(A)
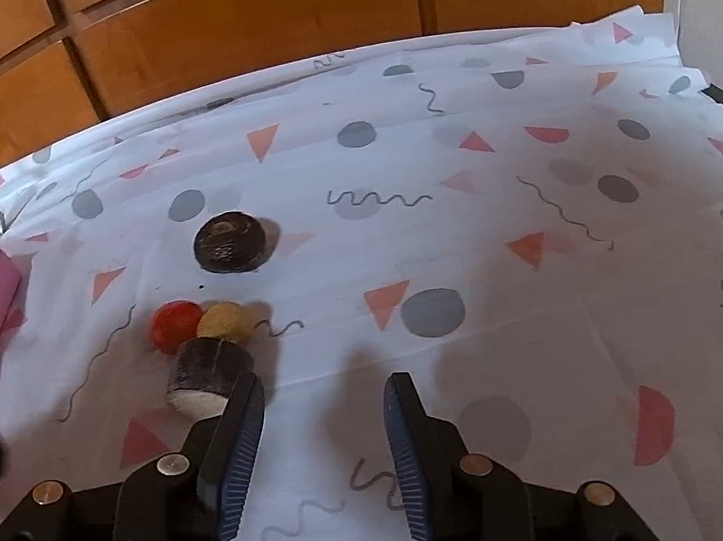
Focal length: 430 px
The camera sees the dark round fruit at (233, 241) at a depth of 0.24 m.
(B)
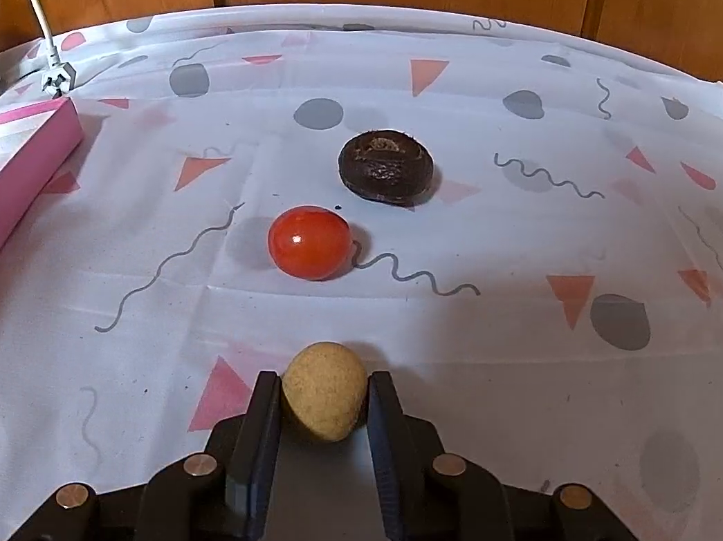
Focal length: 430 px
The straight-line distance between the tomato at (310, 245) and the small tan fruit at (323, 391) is 0.06 m.
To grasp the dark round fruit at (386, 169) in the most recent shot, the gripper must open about 0.04 m.
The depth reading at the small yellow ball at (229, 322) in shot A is 0.20 m.
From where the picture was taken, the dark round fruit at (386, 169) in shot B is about 0.18 m away.
